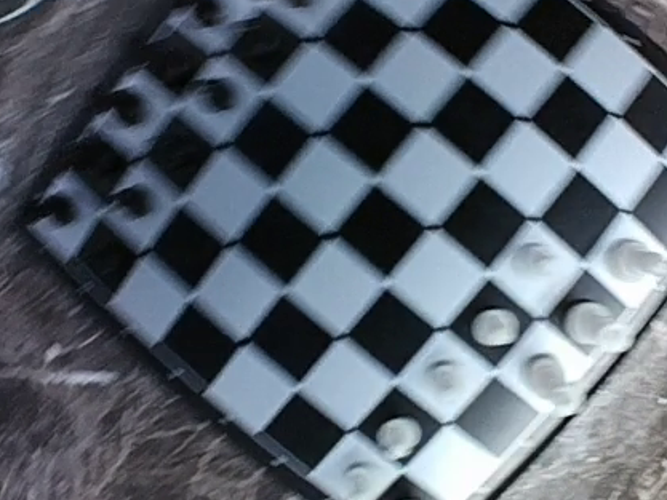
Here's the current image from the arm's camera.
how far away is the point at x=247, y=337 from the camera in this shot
24.8 cm
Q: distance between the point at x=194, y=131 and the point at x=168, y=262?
6.2 cm
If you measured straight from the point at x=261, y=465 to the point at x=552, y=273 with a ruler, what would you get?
16.4 cm
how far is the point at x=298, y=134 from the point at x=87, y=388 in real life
18.1 cm
